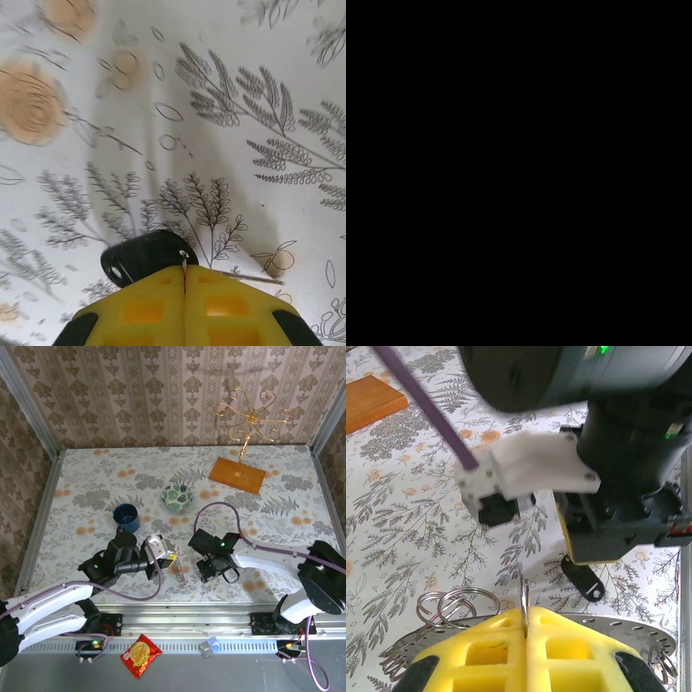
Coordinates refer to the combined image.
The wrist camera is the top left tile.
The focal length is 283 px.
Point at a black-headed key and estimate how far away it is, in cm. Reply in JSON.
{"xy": [144, 258], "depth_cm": 11.2}
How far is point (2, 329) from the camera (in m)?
0.137
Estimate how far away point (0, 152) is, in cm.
11.2
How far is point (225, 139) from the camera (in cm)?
10.6
